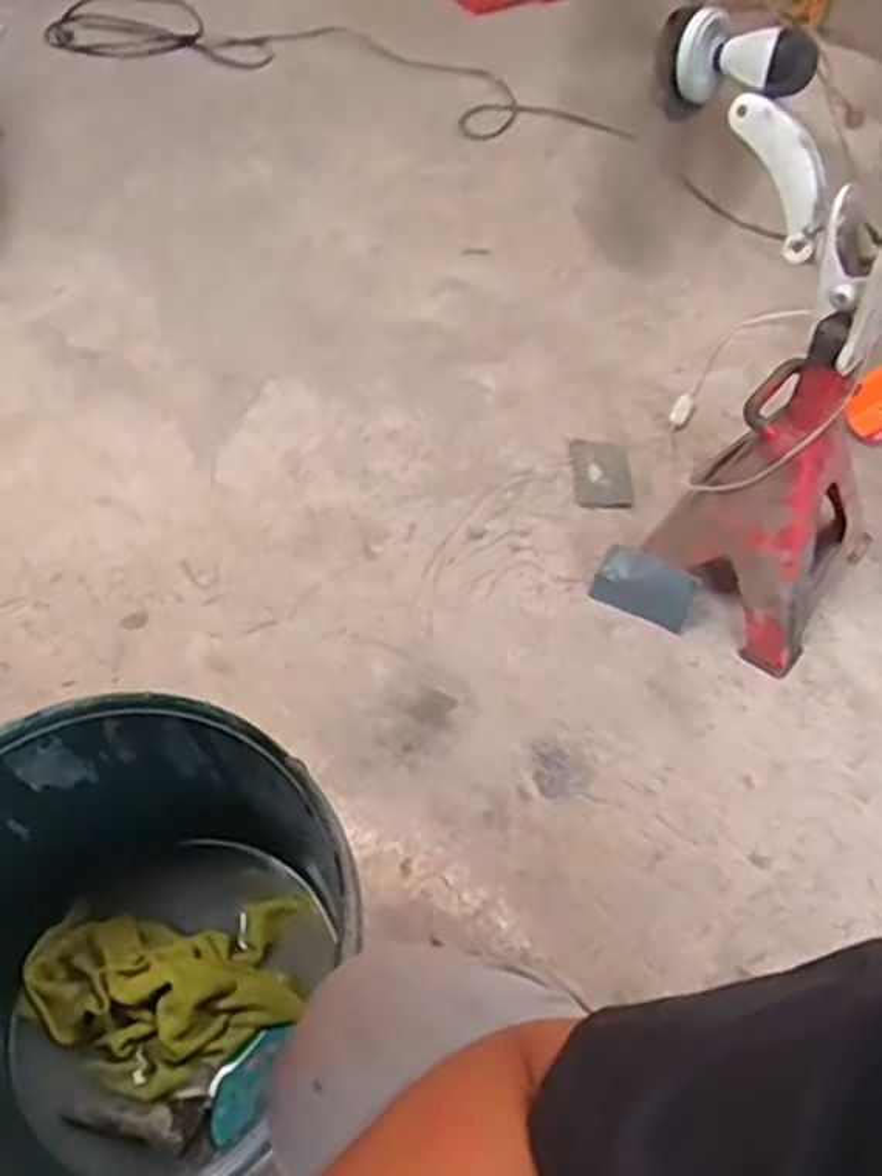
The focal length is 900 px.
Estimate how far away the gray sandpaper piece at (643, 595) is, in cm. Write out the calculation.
Edge pixels: (598, 567), (692, 606)
True size: about 11.6 cm
Apparent size = sqrt((692 - 598)^2 + (606 - 567)^2) = 102 px
Depth = focal length * true size / apparent size = 900 * 11.6 / 102 = 102.4 cm
